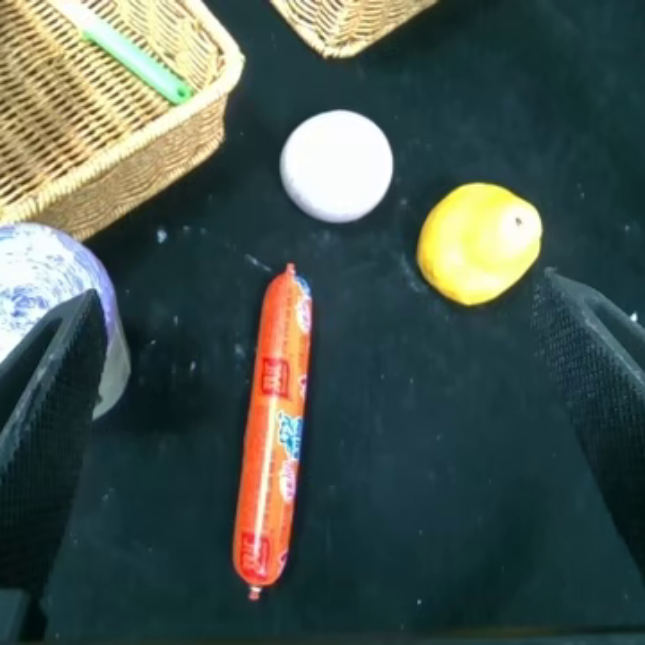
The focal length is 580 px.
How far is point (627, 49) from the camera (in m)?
0.472
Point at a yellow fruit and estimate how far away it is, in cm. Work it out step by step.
Location: (481, 240)
Edges: (433, 286), (520, 199)
Size in pixels = sqrt((520 - 433)^2 + (286 - 199)^2) = 123 px
Real size: about 7.1 cm
Distance = focal length * real size / size in pixels = 580 * 7.1 / 123 = 33.5 cm
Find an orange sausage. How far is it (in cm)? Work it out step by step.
Location: (269, 481)
Edges: (254, 599), (293, 266)
Size in pixels = sqrt((293 - 254)^2 + (599 - 266)^2) = 335 px
Real size: about 17.8 cm
Distance = focal length * real size / size in pixels = 580 * 17.8 / 335 = 30.8 cm
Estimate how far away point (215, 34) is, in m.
0.310
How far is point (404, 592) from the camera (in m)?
0.316
